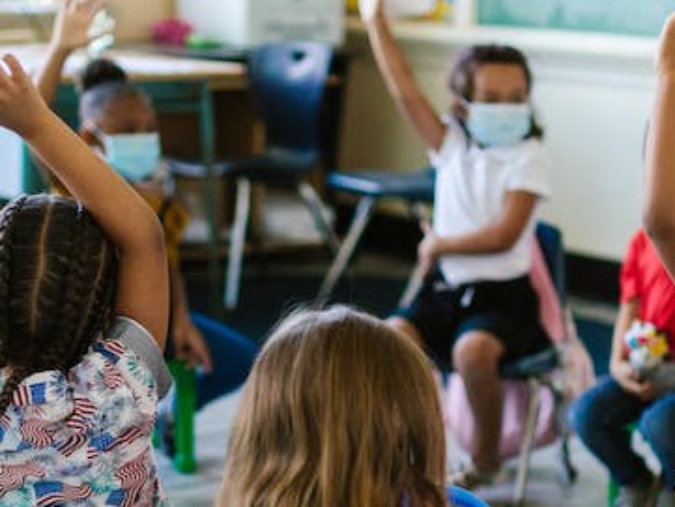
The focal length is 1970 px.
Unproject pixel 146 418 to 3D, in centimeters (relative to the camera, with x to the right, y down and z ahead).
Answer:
(-19, 16, 196)

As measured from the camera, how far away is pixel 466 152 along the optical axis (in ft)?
13.2

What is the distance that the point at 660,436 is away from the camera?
3457 mm

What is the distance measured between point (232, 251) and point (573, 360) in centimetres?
231

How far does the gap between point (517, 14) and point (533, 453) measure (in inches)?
93.3

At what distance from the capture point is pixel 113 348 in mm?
1952

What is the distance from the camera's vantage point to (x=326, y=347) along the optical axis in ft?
5.84

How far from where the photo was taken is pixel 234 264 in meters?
6.06

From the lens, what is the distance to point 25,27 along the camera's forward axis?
22.0 ft

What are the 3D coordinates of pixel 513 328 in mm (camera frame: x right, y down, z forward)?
(349, 149, 3920)

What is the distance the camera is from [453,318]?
3.98 meters

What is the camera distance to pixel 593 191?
20.5 feet

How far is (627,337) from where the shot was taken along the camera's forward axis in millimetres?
3566

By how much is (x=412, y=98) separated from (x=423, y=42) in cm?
278

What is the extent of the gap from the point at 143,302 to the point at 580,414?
1.79 m

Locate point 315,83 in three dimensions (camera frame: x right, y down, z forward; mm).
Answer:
(-69, -519, 6064)

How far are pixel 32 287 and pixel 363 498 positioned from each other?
0.40 metres

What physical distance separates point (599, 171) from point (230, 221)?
4.61 ft
